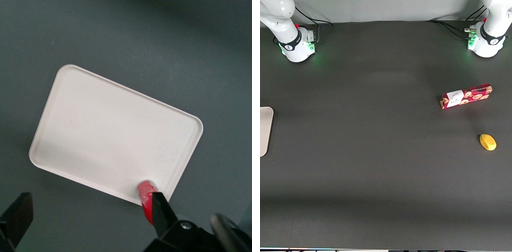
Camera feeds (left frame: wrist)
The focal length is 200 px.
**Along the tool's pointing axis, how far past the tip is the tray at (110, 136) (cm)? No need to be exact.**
34 centimeters

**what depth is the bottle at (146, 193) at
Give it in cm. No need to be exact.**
45 centimeters

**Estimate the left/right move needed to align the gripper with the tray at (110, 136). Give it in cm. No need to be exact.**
3 centimeters right

